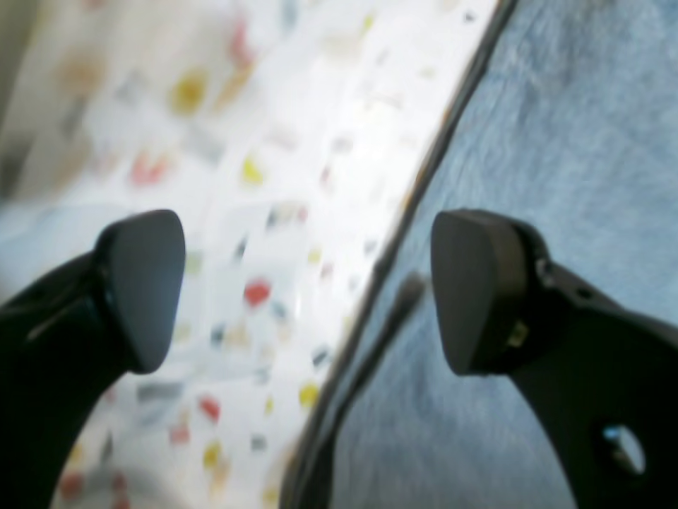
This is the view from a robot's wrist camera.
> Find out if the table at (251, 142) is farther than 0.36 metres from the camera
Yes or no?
no
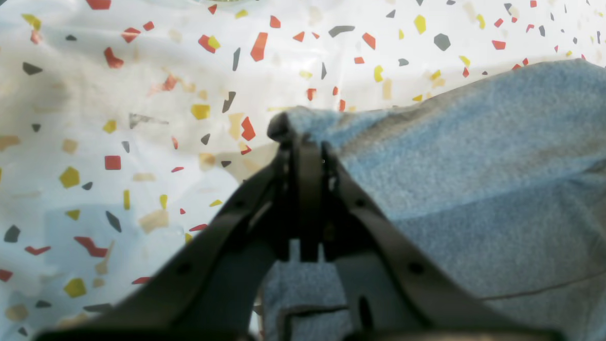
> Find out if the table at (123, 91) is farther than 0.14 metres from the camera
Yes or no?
yes
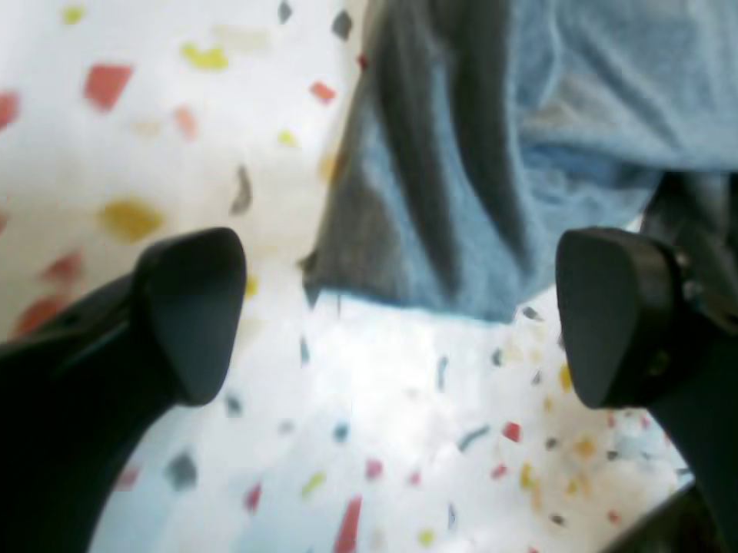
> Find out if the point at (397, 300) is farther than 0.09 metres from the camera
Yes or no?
yes
